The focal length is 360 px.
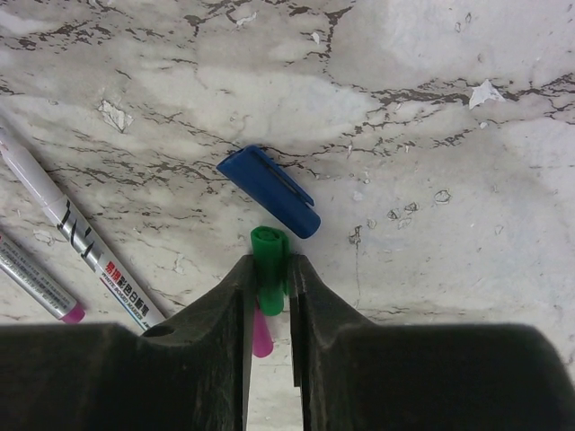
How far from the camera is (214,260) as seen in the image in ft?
0.499

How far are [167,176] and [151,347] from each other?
0.103 m

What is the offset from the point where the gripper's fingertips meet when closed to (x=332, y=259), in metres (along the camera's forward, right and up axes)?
(0.000, 0.025, 0.000)

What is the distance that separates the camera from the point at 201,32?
0.349ft

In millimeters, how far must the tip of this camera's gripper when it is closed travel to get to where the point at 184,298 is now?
49

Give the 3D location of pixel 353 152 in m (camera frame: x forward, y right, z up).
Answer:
(0.124, 0.023, 0.023)

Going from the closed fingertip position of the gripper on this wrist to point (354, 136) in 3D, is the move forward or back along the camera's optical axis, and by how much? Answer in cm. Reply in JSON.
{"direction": "back", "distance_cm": 2.8}

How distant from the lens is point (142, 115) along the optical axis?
0.394 feet

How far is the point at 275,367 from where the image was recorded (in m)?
0.189

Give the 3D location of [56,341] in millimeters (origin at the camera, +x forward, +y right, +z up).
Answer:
(33, -22, -12)

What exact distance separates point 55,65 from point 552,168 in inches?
6.77

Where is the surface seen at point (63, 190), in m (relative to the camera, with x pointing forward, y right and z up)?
(0.137, -0.088, 0.010)

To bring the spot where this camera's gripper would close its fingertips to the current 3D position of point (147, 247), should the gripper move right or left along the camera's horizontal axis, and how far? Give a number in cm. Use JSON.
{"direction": "left", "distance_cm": 5.3}

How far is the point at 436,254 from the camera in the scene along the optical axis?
0.476ft

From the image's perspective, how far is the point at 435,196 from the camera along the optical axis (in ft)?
0.430

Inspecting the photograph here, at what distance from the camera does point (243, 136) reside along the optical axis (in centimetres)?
12.3

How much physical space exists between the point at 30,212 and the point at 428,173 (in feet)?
0.516

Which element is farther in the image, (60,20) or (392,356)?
(60,20)

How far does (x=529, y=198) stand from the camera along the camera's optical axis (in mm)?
130

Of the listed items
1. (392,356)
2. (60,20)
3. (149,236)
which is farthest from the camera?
(149,236)

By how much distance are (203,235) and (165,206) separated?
19 millimetres

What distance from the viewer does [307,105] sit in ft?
0.381

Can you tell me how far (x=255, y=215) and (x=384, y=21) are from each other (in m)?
0.079

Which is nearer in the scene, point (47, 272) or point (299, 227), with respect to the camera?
point (299, 227)

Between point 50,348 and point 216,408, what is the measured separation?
0.041m

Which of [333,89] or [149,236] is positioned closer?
[333,89]

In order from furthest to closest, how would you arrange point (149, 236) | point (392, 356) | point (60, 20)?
point (149, 236) > point (60, 20) > point (392, 356)
